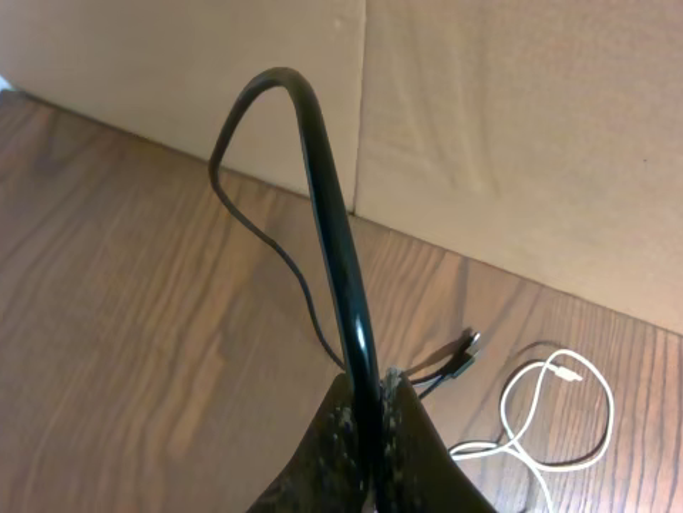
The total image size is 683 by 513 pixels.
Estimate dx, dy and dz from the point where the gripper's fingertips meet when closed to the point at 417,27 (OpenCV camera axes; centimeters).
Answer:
(3.2, -14.3, 12.2)

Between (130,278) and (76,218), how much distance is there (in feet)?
0.294

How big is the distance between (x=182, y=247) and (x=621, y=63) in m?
0.406

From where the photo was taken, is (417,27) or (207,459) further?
(207,459)

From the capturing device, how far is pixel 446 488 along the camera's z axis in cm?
5.5

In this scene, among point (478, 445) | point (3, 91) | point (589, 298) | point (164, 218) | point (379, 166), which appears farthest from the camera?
point (3, 91)

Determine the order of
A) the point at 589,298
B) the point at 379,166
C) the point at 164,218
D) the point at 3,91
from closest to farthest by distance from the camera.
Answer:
the point at 379,166 → the point at 589,298 → the point at 164,218 → the point at 3,91

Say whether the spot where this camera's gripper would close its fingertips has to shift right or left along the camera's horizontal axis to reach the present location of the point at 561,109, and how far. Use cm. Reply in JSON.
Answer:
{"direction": "right", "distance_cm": 10.9}

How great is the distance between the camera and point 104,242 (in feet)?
1.567

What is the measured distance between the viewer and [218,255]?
473 millimetres

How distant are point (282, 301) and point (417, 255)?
0.471 feet

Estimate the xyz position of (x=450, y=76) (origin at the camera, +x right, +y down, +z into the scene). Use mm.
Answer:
(58, -95, 240)

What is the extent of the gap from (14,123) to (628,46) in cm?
58.4

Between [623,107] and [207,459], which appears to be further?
[207,459]

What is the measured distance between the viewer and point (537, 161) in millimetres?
281

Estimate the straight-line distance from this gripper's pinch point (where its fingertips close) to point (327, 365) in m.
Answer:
0.353

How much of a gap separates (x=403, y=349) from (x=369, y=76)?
0.875 feet

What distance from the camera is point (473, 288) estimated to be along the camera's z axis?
0.460 meters

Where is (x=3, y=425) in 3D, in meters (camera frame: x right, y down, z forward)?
(-0.305, 0.153, 0.430)

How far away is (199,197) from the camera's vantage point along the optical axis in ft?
1.611

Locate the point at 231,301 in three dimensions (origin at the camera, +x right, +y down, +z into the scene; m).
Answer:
(-0.108, 0.044, 0.459)

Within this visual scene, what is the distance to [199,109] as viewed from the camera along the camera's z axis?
387 millimetres

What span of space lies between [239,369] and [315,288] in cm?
10.5

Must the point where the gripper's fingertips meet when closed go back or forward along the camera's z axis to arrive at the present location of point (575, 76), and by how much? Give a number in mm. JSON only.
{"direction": "forward", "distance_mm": 113}

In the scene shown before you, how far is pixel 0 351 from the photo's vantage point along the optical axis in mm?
448

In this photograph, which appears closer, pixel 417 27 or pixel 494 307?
pixel 417 27

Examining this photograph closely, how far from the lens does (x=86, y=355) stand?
44.6cm
